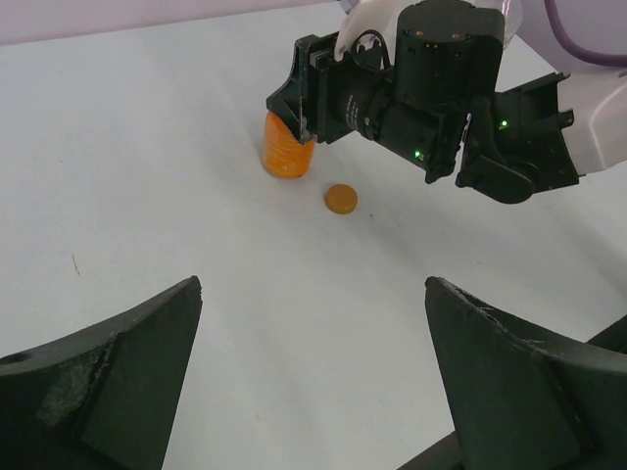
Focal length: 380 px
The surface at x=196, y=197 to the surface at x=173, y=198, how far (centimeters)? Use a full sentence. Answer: Measured in 3D, the distance from the surface at x=196, y=197 to the surface at x=173, y=198 is 2.6 cm.
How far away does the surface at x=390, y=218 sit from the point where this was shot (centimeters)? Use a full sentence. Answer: The surface at x=390, y=218 appears at a camera distance of 48.8 cm.
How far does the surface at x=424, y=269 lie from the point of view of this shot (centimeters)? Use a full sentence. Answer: The camera sees the surface at x=424, y=269 at a depth of 45.9 cm.
